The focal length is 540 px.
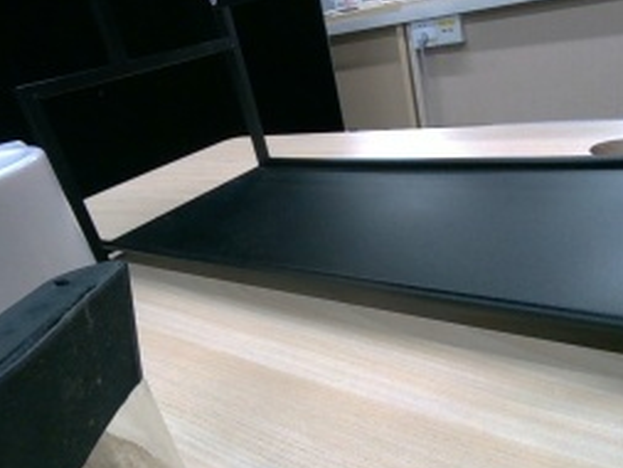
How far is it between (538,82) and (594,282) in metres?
1.450

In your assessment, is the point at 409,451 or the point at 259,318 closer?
the point at 409,451

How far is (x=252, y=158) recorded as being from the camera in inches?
26.68

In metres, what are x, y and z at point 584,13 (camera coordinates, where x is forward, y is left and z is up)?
(1.401, -0.737, 0.594)

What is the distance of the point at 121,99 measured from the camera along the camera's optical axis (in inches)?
56.14

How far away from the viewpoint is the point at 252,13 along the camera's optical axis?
4.453 feet

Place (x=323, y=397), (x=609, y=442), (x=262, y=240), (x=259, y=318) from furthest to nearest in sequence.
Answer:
1. (x=262, y=240)
2. (x=259, y=318)
3. (x=323, y=397)
4. (x=609, y=442)

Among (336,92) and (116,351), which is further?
(336,92)

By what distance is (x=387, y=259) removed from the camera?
12.45 inches

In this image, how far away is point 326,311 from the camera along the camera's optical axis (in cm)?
29.3

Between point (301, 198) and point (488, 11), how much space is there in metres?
1.300

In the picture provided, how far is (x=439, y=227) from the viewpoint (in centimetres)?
34.3

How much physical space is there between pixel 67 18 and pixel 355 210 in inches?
48.36

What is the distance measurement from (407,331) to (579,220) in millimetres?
137

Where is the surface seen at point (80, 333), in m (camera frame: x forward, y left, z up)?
(0.074, 0.031, -0.014)

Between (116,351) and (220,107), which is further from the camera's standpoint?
(220,107)

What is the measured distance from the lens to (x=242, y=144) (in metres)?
0.771

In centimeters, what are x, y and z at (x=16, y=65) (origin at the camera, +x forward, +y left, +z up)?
(126.3, 67.3, 38.6)

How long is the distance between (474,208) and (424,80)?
143.5 centimetres

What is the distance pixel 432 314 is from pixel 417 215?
0.374ft

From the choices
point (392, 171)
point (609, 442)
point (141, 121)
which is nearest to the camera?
point (609, 442)

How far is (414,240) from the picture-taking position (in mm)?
333

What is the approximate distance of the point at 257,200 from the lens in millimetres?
480
